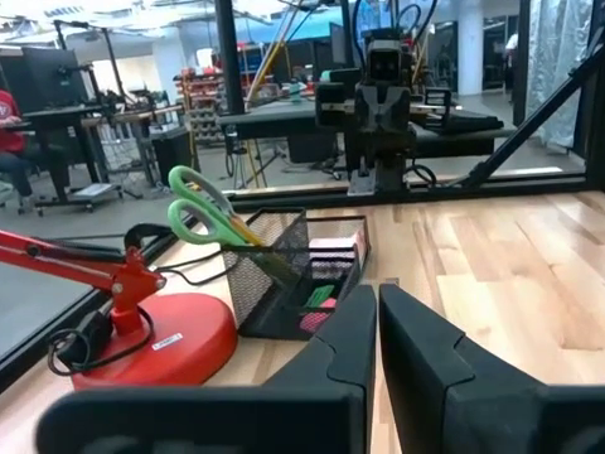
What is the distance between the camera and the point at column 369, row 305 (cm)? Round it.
The point at column 369, row 305 sits about 9 cm away.
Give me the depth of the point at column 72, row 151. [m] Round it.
I'd estimate 3.77 m.
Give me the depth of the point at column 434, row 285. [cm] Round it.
Maybe 47 cm.
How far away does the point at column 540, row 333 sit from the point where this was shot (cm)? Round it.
Roughly 37 cm from the viewpoint.
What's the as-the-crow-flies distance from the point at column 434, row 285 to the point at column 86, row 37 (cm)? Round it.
Straight line: 446 cm.
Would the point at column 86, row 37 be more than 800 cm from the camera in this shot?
no
